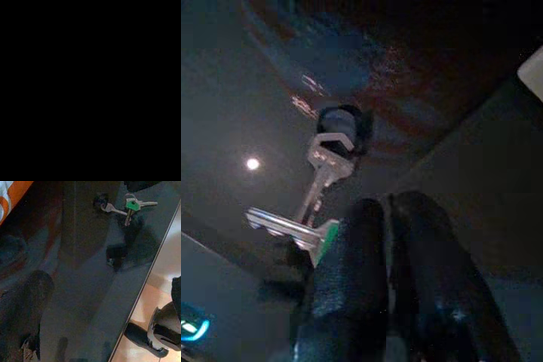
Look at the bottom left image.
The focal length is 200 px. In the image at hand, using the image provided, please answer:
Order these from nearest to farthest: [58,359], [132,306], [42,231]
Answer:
1. [58,359]
2. [132,306]
3. [42,231]

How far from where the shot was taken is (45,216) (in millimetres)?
301

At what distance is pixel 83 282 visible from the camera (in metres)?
0.259

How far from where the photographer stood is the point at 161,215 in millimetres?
321

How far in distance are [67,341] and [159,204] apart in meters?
0.265

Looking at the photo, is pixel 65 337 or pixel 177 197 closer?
pixel 65 337

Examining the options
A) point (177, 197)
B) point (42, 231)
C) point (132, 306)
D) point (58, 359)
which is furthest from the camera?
point (177, 197)

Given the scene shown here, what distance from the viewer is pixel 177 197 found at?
0.340 meters

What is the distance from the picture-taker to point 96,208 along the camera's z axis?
318 mm

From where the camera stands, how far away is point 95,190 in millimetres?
338

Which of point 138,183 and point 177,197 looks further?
point 177,197

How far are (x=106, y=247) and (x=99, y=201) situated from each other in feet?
0.278

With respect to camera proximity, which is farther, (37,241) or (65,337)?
(37,241)

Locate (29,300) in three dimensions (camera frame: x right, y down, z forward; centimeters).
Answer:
(-2.4, 1.1, 7.6)

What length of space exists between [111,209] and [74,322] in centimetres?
18.6

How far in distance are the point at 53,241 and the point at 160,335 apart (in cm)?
38.4

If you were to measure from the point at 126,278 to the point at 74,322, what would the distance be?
0.298 ft

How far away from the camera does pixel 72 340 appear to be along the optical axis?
22.9 cm

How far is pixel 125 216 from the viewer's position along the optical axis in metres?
0.313

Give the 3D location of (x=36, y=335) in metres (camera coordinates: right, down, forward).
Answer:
(-0.024, 0.028, 0.087)

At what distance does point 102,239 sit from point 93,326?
0.413 feet

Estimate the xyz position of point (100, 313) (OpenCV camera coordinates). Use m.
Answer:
(0.012, 0.052, 0.245)

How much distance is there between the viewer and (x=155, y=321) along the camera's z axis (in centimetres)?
53.7
